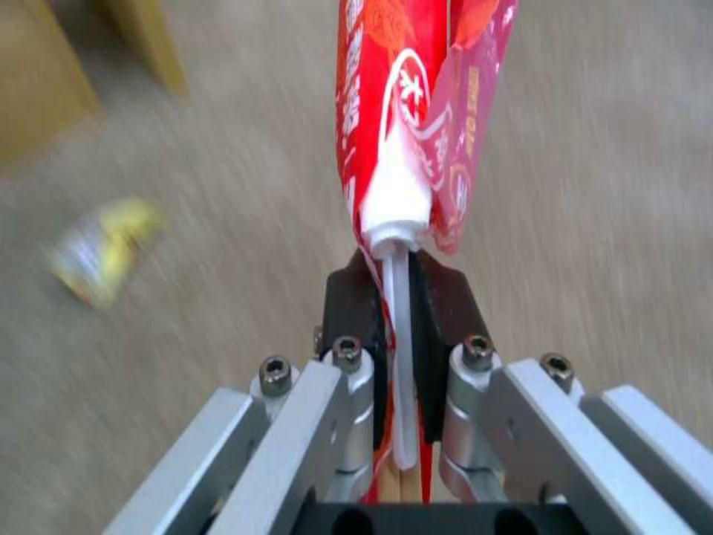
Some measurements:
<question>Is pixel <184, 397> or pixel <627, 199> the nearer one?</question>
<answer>pixel <184, 397></answer>
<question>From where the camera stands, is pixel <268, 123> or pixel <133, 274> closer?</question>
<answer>pixel <133, 274></answer>
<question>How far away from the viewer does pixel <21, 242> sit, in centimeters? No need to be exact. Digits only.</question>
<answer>41</answer>
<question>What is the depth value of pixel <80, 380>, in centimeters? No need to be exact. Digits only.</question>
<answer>33</answer>
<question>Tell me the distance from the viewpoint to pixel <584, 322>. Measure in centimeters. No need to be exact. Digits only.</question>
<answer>33</answer>
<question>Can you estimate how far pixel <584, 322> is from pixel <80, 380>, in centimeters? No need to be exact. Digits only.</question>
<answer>46</answer>
